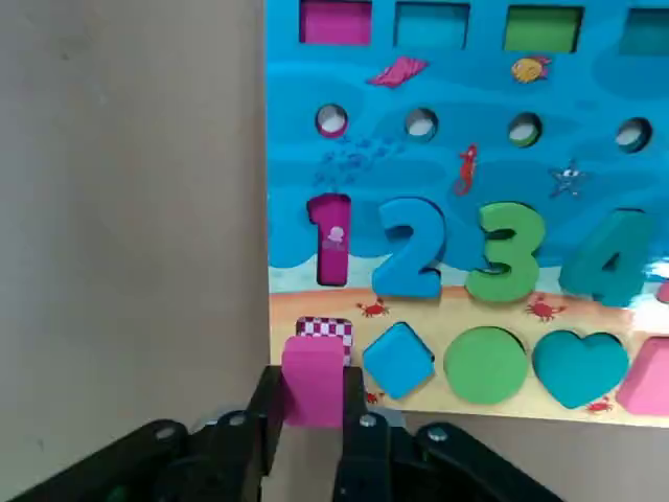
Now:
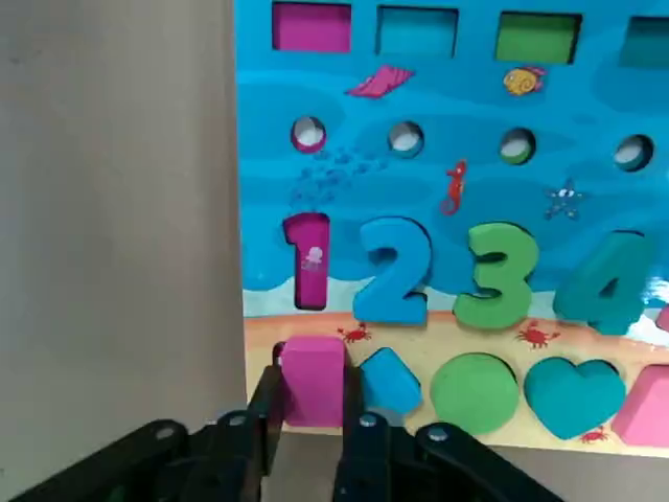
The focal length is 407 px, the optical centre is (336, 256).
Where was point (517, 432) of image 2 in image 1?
[526, 402]
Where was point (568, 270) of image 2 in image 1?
[573, 246]
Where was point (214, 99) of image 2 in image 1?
[244, 90]
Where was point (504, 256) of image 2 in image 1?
[512, 233]
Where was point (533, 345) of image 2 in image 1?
[541, 318]
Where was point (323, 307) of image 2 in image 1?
[344, 284]
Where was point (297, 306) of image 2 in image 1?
[319, 283]
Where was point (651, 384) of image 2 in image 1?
[653, 355]
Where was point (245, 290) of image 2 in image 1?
[270, 267]
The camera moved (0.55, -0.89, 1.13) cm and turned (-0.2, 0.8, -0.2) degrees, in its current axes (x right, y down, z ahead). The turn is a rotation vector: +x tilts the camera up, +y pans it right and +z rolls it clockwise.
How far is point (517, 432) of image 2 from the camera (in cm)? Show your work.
Match in image 1: (526, 402)
Lens distortion: small
Without the rotation = (526, 402) rotated by (0.2, -0.8, 0.2) degrees = (518, 400)
Disparity in y = 400 − 432 = -32 px
Pixels from centre = 400 − 256 = 144 px
Depth = (focal length × move down − pixels from centre × move ahead) / disparity = (407 × (-0.89) − 144 × 1.13) / (-32) = (-362.23 − 162.72) / (-32) = -524.95 / (-32) = 16.4 cm
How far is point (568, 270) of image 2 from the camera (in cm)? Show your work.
Match in image 1: (573, 246)
Lens distortion: small
Without the rotation = (573, 246) rotated by (0.2, -0.8, 0.2) degrees = (566, 245)
Disparity in y = 245 − 270 = -25 px
Pixels from centre = 245 − 256 = -11 px
Depth = (focal length × move down − pixels from centre × move ahead) / disparity = (407 × (-0.89) − (-11) × 1.13) / (-25) = (-362.23 − (-12.43)) / (-25) = -349.8 / (-25) = 14.0 cm
